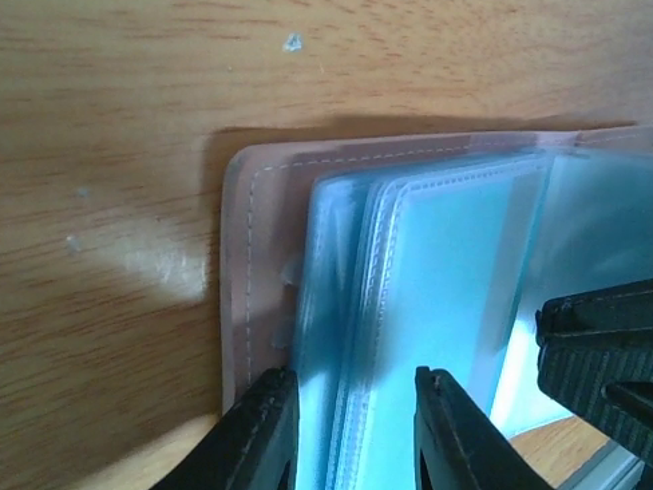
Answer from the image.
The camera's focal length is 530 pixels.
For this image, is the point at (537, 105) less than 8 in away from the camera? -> yes
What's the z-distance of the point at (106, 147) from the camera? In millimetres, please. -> It's about 71 mm away.
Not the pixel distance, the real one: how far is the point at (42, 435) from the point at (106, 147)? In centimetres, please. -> I get 4.5 cm.
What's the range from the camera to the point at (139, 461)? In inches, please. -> The point at (139, 461) sits about 3.7 in away.
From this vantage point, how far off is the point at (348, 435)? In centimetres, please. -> It's roughly 10.5 cm from the lens.
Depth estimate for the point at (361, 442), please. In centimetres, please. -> The depth is 10.6 cm.
